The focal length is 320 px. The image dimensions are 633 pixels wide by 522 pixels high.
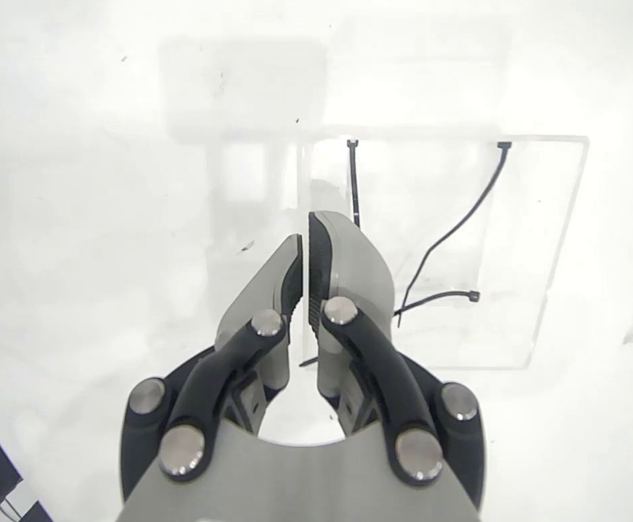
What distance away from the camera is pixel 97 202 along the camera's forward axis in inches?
5.68

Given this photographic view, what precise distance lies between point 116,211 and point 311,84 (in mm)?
109

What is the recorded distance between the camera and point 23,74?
0.391 feet

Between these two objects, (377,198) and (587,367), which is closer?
(377,198)

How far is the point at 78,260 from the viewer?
0.155 m

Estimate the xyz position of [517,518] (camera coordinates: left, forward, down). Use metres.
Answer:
(-0.156, 0.258, 0.200)

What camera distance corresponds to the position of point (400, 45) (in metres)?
0.126

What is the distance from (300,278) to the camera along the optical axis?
0.095 metres

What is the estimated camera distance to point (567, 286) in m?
0.175

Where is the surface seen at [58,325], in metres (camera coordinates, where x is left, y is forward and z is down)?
(0.145, 0.169, 0.037)

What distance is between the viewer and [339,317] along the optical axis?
0.077 meters

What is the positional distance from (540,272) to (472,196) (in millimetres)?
58

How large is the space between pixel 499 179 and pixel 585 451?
213 mm

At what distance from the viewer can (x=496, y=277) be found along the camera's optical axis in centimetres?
17.1

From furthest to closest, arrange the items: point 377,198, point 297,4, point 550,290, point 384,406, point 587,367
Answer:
point 587,367, point 550,290, point 377,198, point 297,4, point 384,406

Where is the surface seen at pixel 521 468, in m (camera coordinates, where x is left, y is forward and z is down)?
(-0.143, 0.233, 0.144)

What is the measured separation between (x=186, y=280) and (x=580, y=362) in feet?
0.753

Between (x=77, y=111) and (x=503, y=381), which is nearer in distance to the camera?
(x=77, y=111)

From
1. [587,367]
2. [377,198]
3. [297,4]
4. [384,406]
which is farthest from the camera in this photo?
[587,367]

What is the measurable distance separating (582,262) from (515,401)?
0.095 m

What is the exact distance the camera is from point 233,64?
0.125 m

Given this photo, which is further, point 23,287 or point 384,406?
point 23,287

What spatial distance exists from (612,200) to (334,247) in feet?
0.518
